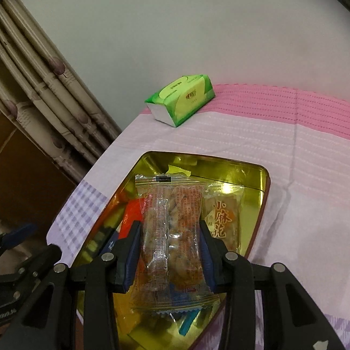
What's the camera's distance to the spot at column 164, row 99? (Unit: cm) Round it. 31 cm.
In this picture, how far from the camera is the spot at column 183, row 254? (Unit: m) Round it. 0.10 m.
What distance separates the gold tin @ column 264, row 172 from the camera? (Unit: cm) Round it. 14 cm.
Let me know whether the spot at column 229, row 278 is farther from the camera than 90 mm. No.
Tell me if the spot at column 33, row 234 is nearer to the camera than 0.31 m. Yes.
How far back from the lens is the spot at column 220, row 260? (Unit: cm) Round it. 7 cm.
